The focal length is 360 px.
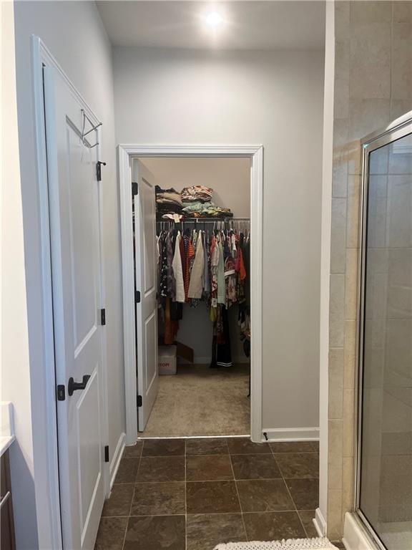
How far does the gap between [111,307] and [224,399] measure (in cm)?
168

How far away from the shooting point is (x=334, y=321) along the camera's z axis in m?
1.68

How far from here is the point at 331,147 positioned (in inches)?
64.1

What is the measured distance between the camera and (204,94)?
245cm

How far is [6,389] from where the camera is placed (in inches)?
41.5

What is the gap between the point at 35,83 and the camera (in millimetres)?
1089

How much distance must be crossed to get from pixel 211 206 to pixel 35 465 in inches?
126

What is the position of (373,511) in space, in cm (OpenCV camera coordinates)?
(77, 108, 163)

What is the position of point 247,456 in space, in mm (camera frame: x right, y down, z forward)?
(282, 1245, 2457)

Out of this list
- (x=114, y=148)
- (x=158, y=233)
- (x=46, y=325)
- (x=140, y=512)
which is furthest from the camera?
(x=158, y=233)

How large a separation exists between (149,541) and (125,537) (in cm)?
12

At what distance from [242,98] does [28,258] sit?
198 centimetres

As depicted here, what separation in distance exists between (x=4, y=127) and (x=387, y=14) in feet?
5.44

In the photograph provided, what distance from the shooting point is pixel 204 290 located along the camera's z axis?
3812 mm

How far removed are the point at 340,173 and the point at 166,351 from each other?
9.67ft

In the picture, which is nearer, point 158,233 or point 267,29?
point 267,29

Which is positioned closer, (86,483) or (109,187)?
(86,483)

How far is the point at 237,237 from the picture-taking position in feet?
12.5

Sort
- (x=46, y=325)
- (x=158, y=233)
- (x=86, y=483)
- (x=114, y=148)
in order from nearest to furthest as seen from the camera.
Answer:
(x=46, y=325) → (x=86, y=483) → (x=114, y=148) → (x=158, y=233)

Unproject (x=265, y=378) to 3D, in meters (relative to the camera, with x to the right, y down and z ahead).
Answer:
(0.44, 0.76, 2.62)

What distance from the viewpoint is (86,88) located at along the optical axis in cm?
176

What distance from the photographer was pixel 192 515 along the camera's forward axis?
191cm

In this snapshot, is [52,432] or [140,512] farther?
[140,512]
